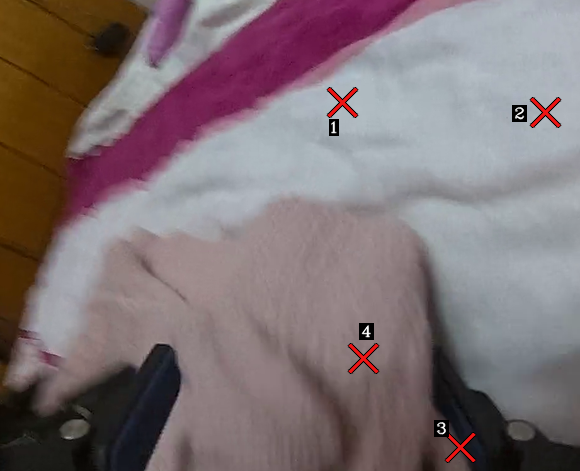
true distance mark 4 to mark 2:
8.8 cm
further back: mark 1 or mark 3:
mark 1
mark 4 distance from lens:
9.7 cm
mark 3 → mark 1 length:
14.1 cm
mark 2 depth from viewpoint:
9.0 cm
